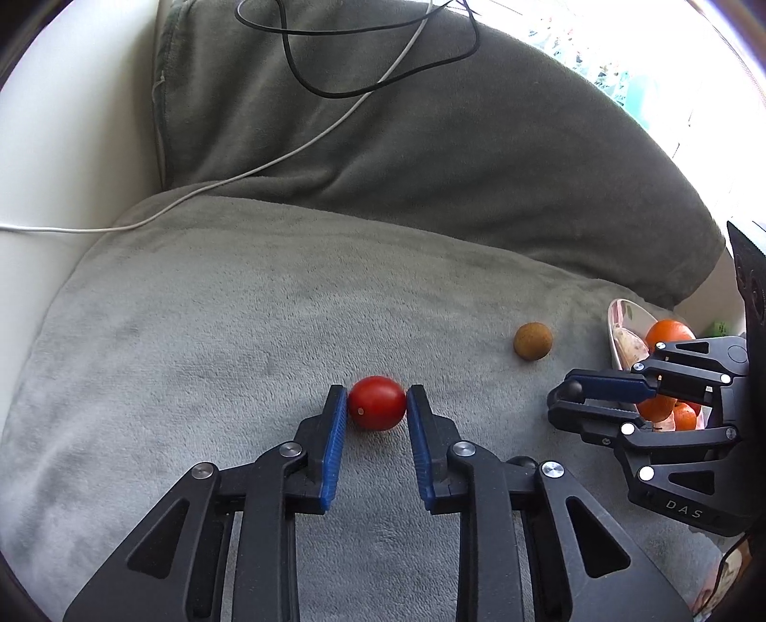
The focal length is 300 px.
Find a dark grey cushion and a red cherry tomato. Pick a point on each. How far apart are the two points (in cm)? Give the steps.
Dark grey cushion: at (431, 144), depth ≈ 21.1 cm
Red cherry tomato: at (377, 403), depth ≈ 11.7 cm
Gap in the image plane ≈ 18.5 cm
Depth gap = 21.1 - 11.7 = 9.4 cm
Total distance = √(gap in the image plane² + depth gap²) = √(18.5² + 9.4²) = 20.8 cm
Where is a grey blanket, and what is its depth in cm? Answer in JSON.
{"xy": [240, 311], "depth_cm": 14.8}
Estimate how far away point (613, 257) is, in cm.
28.3
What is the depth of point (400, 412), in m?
0.12
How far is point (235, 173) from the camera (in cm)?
21.8
